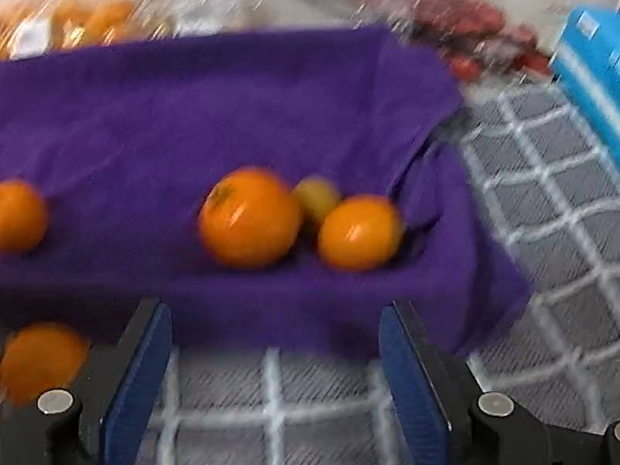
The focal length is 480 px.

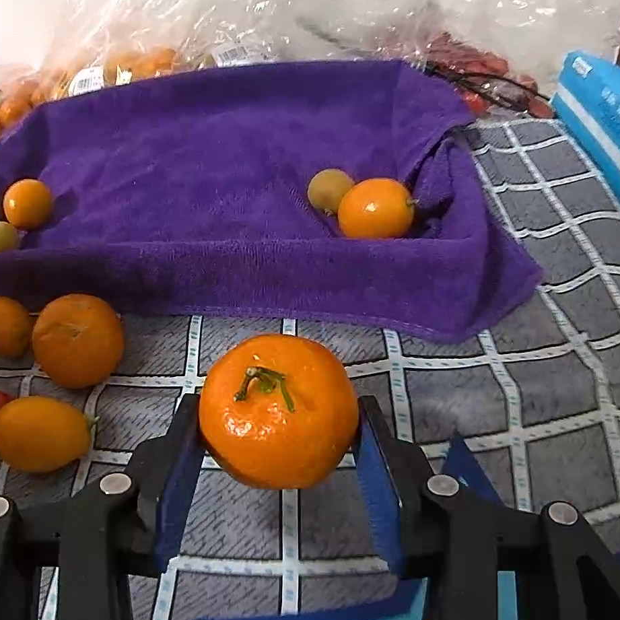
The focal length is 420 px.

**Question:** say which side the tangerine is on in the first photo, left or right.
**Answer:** left

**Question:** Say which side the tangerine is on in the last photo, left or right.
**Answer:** left

